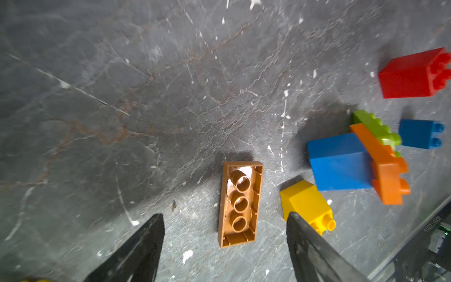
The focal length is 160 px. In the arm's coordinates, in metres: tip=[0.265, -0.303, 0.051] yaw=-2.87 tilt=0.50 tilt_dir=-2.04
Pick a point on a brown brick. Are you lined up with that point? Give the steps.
Brown brick: pixel (240, 204)
Going straight down, the gripper lands at: (210, 197)
Offset right in the picture ≈ 0.023 m
Offset up in the picture ≈ -0.005 m
Picture right, in the arm's axes = (cos(yaw), sin(yaw)) = (cos(-2.87), sin(-2.87)) = (-0.963, -0.268)
Picture up, in the arm's axes = (-sin(yaw), cos(yaw)) = (0.268, -0.963)
Move = offset right * picture right + offset up * picture up = 0.023 * (-0.963, -0.268) + (-0.005) * (0.268, -0.963) = (-0.023, -0.001) m
Goal = tip + move = (0.265, -0.303) + (-0.023, -0.001) = (0.242, -0.304) m
Distance to move = sqrt((-0.023)^2 + (-0.001)^2) = 0.023 m
Lined up (within 0.02 m)? 0.023 >= 0.02, so no
